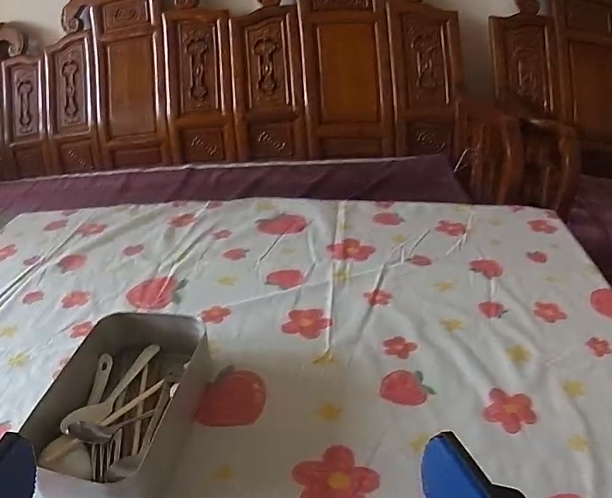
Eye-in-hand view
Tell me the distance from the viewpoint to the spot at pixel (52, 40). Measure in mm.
Approximately 1483 millimeters
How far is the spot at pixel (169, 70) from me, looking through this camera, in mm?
Approximately 1436 millimeters
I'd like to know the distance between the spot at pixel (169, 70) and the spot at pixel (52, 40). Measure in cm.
Approximately 52.9 centimeters
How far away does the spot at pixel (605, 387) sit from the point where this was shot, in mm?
Approximately 418 millimeters
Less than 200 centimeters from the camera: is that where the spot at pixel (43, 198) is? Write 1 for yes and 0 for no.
1
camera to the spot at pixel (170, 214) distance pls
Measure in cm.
Approximately 83.3 centimeters
